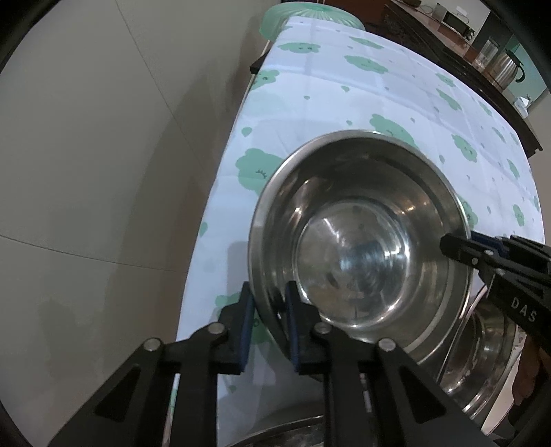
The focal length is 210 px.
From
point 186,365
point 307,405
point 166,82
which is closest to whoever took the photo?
point 186,365

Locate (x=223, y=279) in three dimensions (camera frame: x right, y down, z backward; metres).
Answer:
(-0.038, 0.036, -0.167)

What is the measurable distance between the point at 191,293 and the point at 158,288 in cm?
46.1

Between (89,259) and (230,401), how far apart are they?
32.9 centimetres

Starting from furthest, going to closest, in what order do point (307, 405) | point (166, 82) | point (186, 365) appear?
point (166, 82) → point (307, 405) → point (186, 365)

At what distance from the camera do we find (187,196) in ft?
2.116

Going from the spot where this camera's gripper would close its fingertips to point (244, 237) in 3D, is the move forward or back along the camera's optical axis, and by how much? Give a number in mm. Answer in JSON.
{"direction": "forward", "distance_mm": 42}

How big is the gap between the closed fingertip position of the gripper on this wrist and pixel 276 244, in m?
0.030

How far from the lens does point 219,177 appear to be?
0.184 metres

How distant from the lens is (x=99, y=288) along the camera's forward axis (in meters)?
0.301

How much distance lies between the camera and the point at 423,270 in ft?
0.499

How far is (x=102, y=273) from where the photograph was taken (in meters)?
0.307

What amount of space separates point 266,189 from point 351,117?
0.535ft

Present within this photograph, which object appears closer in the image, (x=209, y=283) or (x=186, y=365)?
(x=186, y=365)

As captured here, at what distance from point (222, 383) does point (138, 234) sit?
1.314ft

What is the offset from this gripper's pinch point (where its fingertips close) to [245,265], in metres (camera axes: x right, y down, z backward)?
(-0.020, -0.010, -0.038)

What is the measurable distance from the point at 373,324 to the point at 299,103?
0.776 ft

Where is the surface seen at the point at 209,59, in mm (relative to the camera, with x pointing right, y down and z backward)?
(-201, -594, -506)

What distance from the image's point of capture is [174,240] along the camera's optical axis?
60.6 centimetres

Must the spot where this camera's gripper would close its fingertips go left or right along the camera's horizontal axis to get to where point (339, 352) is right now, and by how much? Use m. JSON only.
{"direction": "right", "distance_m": 0.025}

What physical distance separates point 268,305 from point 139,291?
47.9 cm

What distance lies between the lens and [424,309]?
0.439ft

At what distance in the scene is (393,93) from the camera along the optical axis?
0.692ft

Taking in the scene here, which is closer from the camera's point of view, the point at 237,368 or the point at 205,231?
the point at 237,368

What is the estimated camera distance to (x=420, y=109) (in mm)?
207

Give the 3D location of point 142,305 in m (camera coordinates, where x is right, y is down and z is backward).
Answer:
(-0.330, 0.182, -0.453)
